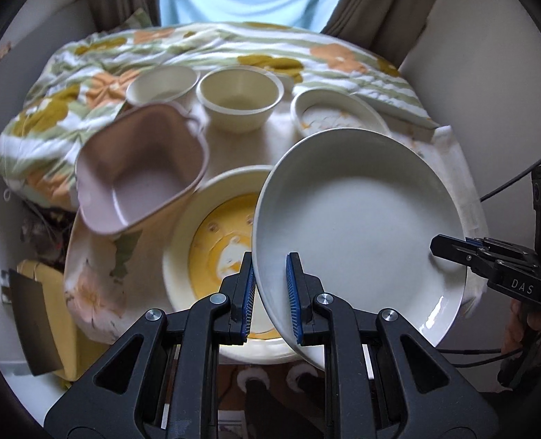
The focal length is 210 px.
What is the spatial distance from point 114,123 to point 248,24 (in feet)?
3.596

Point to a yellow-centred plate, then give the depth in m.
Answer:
[210, 242], 0.216 m

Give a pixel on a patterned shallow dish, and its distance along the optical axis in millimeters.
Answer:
[336,112], 356 millimeters

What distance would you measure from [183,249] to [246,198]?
92 mm

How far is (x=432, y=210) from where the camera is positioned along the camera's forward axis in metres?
0.160

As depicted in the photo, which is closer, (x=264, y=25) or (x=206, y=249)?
(x=206, y=249)

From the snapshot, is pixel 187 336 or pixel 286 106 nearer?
pixel 187 336

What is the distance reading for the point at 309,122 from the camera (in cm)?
33.2

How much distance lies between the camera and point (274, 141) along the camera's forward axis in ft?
1.008

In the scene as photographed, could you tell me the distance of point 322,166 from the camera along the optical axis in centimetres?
15.5

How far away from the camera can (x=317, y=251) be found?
14.1 cm

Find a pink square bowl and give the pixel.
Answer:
(140, 180)

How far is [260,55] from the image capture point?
27.32 inches

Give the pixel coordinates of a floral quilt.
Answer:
[81,86]

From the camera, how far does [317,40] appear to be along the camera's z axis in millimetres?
819

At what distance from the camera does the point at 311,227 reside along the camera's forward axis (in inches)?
5.74

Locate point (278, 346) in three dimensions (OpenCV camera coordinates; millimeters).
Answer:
(7, 126, 182)

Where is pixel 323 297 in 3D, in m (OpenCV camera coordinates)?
(0.021, 0.032, 0.080)

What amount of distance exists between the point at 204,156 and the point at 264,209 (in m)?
0.111

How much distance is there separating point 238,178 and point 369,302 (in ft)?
0.582

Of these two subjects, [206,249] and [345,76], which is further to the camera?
[345,76]
